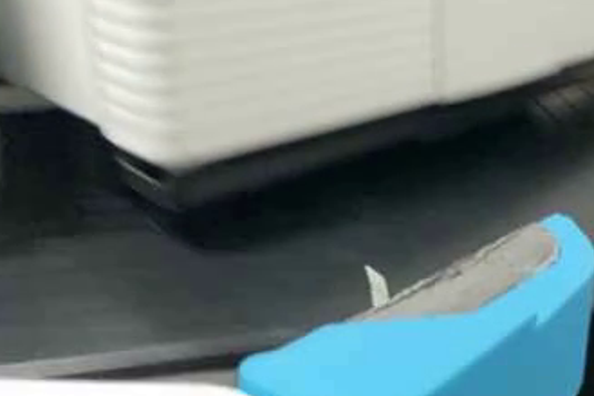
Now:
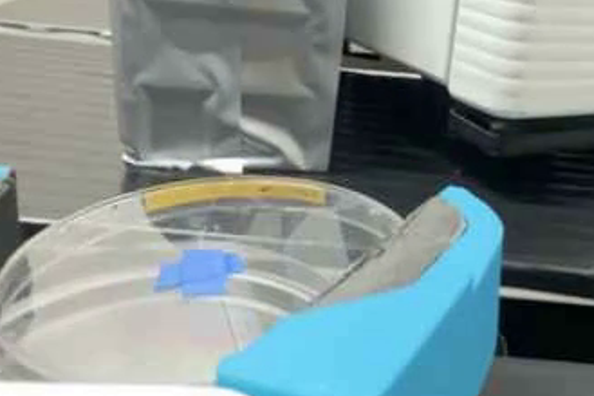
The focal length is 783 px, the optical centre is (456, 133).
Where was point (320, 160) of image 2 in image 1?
out of view
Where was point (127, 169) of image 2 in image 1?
out of view
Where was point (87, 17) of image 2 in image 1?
out of view
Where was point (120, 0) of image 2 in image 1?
out of view
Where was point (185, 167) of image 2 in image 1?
out of view
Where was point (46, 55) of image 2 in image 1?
out of view
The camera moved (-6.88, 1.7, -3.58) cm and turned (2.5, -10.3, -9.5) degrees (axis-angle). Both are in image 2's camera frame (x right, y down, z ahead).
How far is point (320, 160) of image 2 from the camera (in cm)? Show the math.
In image 1: out of view, so can't triangulate
Depth by eye ≈ 34.5 cm
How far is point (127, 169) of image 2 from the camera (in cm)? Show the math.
In image 1: out of view, so can't triangulate
Depth by eye ≈ 33.2 cm
